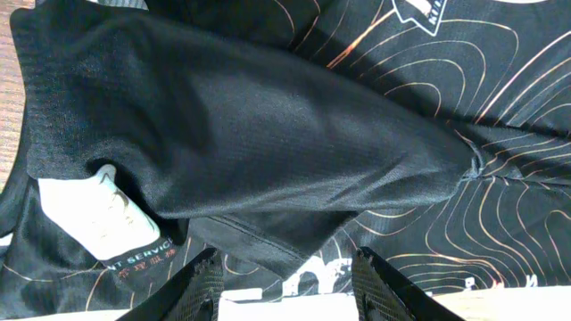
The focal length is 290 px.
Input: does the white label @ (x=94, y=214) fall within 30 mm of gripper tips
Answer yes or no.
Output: No.
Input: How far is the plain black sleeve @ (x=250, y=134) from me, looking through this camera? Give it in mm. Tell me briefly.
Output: Around 120 mm.
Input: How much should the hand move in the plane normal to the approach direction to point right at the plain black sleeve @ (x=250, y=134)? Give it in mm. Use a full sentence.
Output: Move 15 mm left and 29 mm up to align with the plain black sleeve @ (x=250, y=134).
